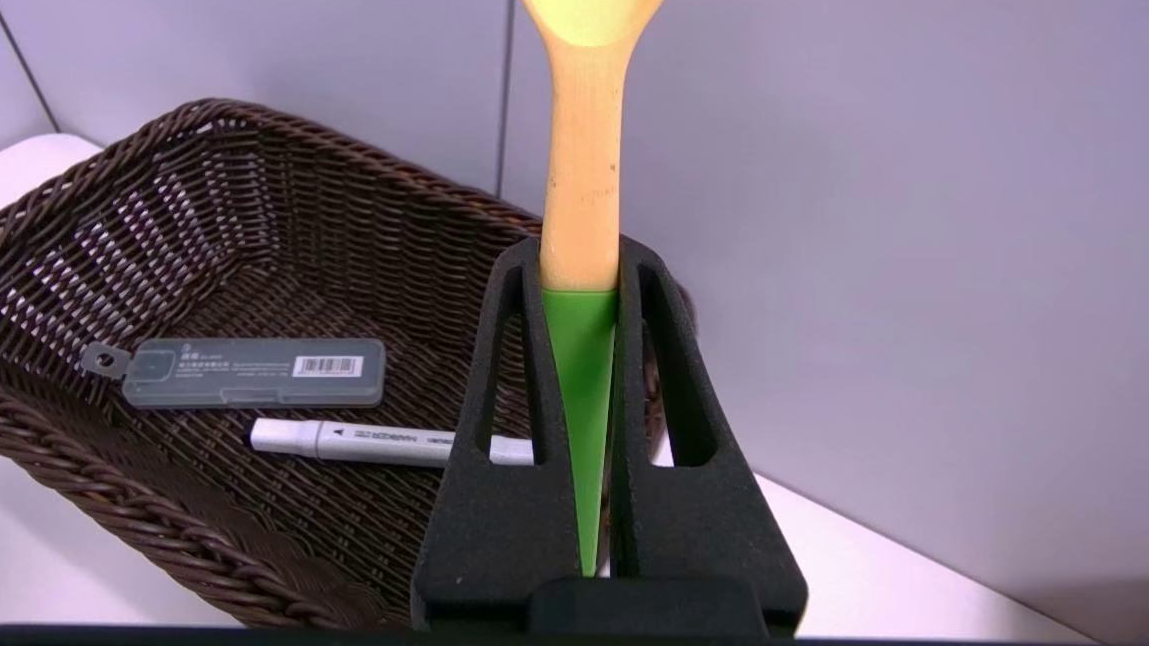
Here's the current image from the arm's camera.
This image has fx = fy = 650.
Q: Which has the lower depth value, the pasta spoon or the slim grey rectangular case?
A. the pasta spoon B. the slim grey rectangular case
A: A
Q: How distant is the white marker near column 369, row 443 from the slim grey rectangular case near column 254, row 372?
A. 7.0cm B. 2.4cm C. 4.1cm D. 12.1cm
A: A
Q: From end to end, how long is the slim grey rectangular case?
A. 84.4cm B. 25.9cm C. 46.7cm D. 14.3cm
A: D
